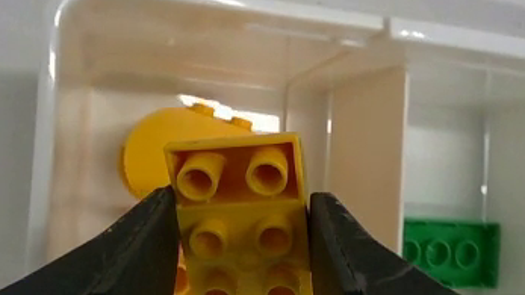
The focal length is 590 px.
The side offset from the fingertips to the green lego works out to 0.089 m right.
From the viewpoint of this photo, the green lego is 0.272 m away.
